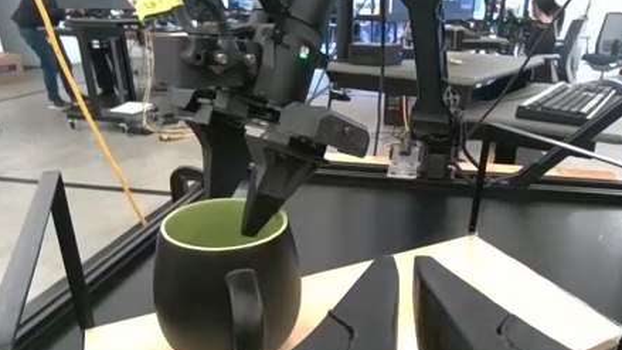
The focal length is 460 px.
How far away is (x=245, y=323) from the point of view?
268 mm

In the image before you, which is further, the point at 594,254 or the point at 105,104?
the point at 105,104

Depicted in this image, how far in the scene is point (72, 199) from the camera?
10.062ft

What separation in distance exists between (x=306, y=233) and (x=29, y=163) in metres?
3.737

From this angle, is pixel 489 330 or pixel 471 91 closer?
pixel 489 330

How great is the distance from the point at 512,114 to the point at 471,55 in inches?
20.75

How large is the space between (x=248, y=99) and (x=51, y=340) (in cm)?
31.3

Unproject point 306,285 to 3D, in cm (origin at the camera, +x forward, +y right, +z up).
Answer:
(43.9, -0.3, -10.6)

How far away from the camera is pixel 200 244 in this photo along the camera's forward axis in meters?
0.355

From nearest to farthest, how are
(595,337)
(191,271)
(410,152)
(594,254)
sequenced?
(191,271), (595,337), (594,254), (410,152)

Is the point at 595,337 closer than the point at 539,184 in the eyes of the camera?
Yes

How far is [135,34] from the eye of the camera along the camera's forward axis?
4.374m

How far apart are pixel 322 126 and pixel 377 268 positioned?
19.7cm

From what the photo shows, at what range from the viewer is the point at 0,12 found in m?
5.548

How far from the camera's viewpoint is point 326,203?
2.396ft

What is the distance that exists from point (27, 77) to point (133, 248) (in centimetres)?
657.2

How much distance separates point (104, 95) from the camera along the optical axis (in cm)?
467.5

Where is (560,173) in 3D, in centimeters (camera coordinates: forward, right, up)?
(78.5, 45.1, 0.3)

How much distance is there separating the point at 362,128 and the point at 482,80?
2.921ft

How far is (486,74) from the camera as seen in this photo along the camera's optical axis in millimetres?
1132

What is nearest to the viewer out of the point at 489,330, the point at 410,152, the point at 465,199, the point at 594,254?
the point at 489,330

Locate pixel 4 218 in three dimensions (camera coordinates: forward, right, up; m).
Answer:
(2.820, -1.743, -0.259)

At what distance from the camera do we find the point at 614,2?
413.3 centimetres
